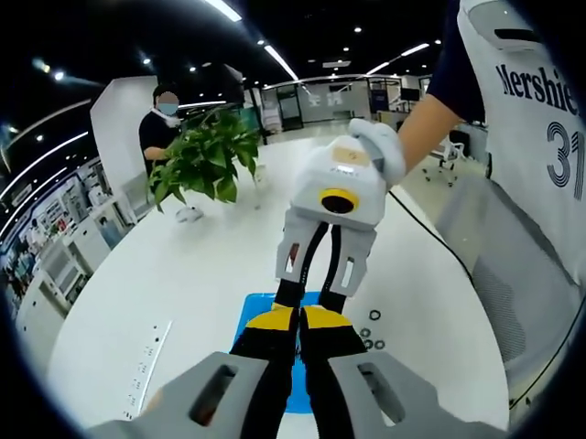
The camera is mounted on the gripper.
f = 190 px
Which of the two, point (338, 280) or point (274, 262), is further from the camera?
Point (274, 262)
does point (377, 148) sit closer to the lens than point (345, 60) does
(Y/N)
Y
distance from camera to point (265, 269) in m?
0.380 metres
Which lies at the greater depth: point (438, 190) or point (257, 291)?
Point (438, 190)
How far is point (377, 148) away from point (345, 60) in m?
6.104 metres
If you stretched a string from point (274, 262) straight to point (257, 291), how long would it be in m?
0.076 metres
